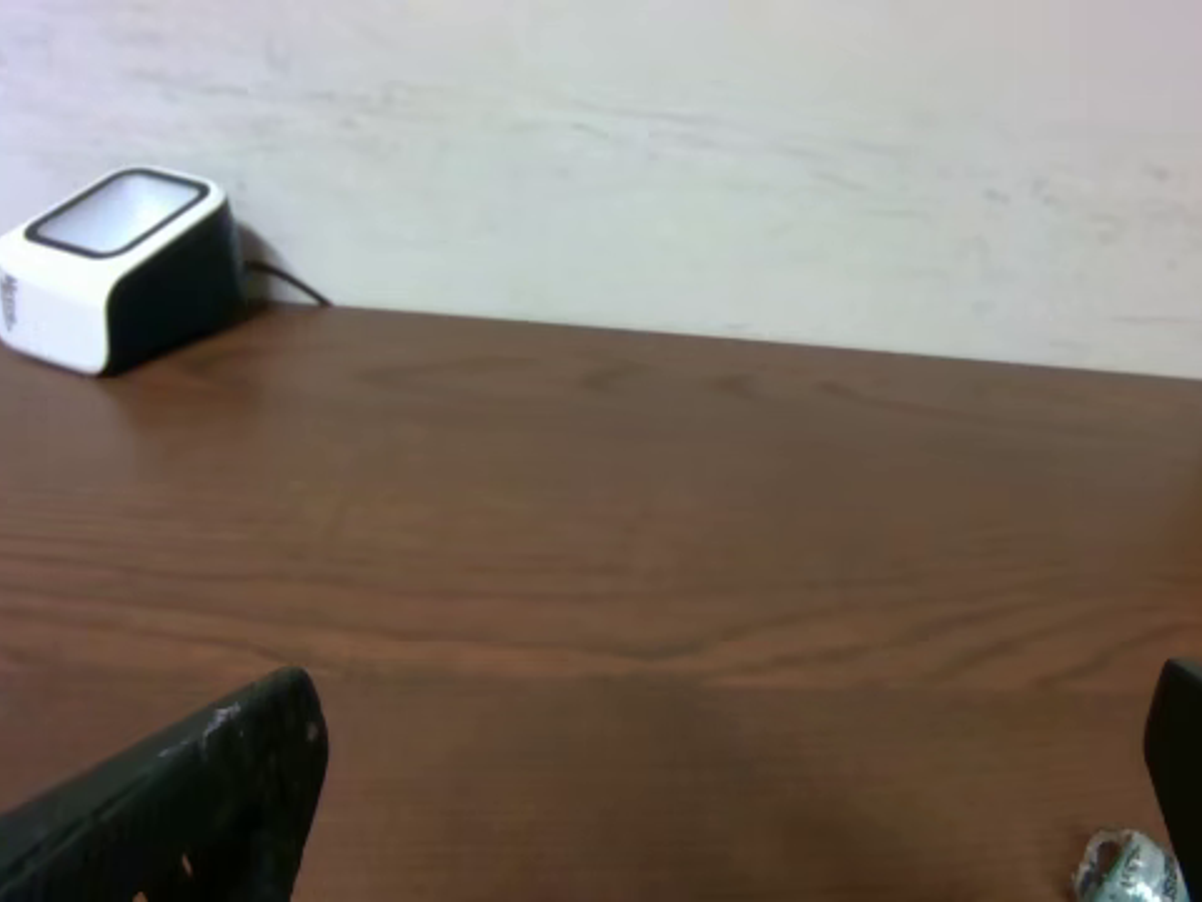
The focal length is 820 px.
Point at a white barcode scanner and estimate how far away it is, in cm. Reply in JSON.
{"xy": [113, 274], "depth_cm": 42.5}
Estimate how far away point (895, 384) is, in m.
0.58
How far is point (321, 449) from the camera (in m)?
0.42
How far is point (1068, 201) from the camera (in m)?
0.62
